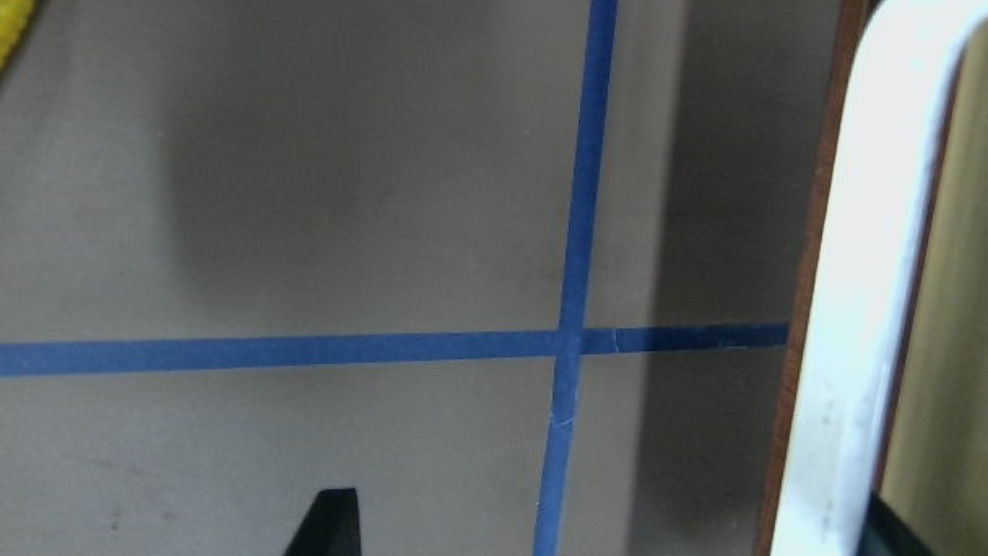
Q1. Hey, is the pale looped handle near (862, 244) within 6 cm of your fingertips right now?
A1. no

